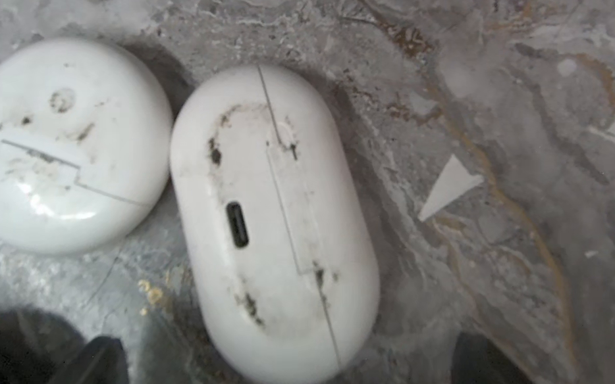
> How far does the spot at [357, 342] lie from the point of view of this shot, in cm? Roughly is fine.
10 centimeters
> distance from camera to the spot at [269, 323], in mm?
94 millimeters
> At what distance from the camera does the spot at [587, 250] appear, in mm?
119 millimeters
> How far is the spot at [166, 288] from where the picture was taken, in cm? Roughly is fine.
12 centimeters
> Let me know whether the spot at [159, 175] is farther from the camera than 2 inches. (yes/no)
Yes
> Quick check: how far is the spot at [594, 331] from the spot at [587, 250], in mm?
18 millimeters
